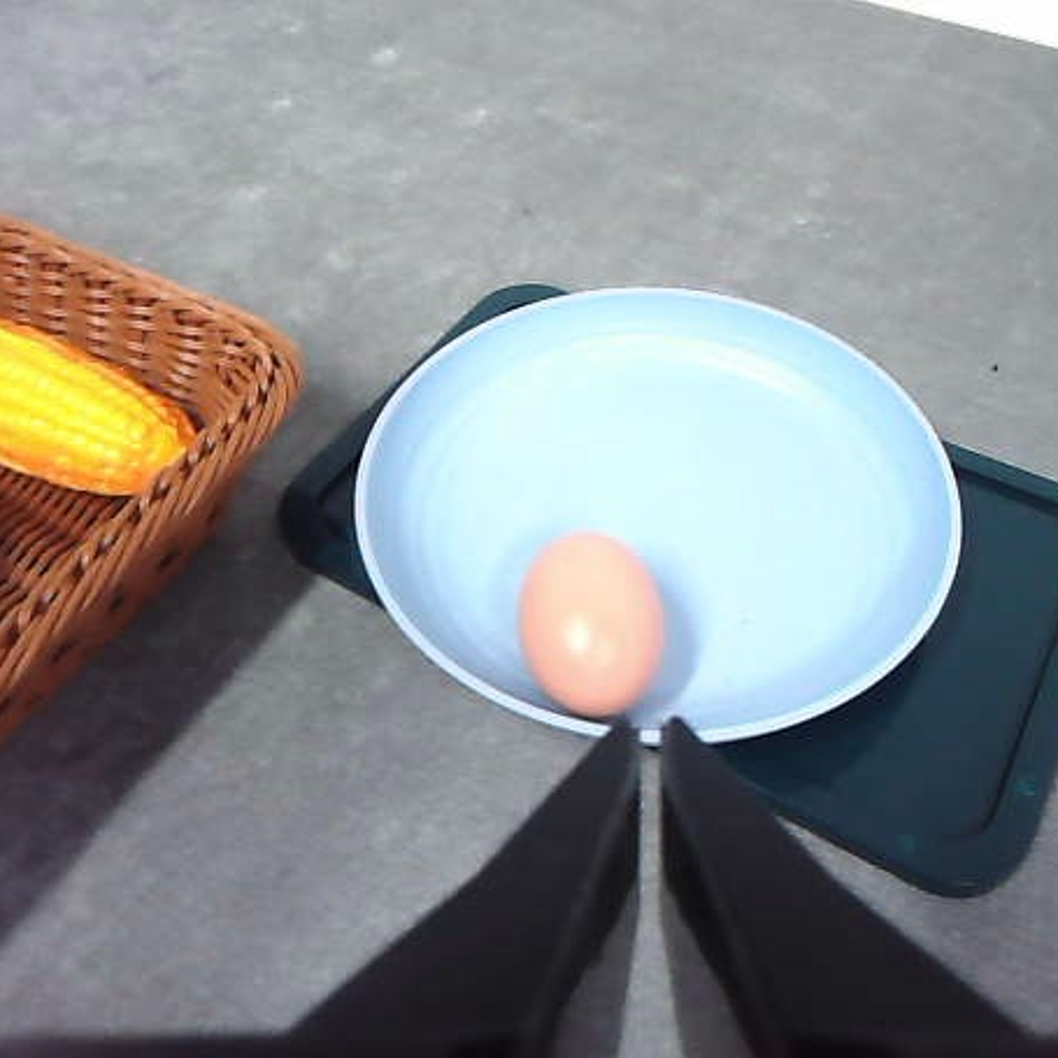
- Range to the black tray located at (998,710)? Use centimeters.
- approximately 33 cm
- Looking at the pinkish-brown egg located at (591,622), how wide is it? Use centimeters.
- approximately 4 cm
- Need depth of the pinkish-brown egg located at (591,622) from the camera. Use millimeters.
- approximately 297 mm
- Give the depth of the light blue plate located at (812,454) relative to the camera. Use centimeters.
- approximately 39 cm
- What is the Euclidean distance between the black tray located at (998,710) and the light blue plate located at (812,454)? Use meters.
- approximately 0.11 m
